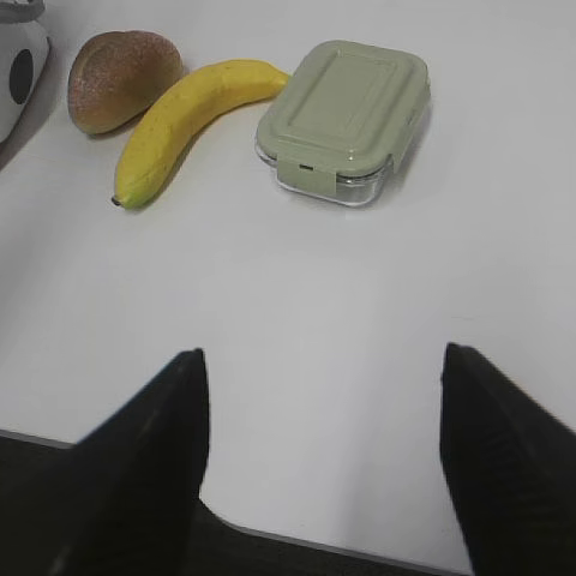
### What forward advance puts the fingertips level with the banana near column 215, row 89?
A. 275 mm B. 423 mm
B. 423 mm

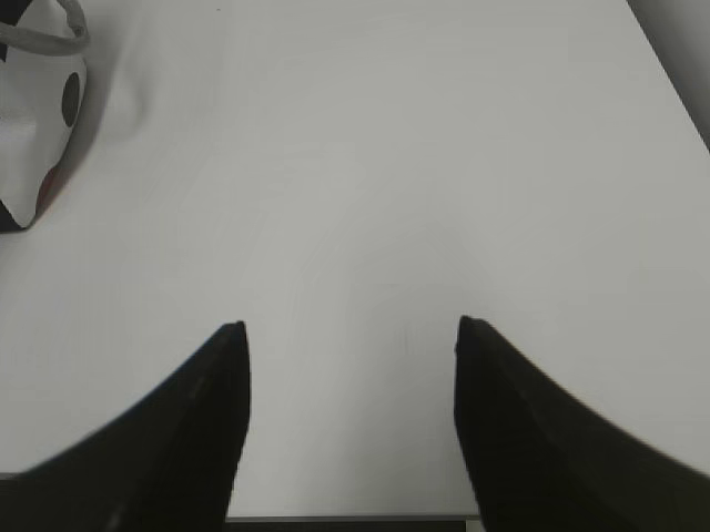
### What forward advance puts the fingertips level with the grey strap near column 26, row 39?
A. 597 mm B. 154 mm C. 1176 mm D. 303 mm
D. 303 mm

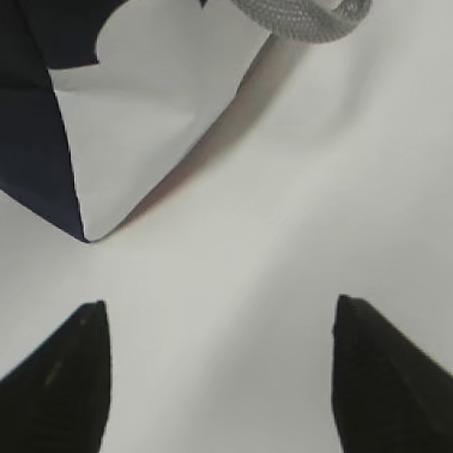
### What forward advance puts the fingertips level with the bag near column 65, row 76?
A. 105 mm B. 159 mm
A. 105 mm

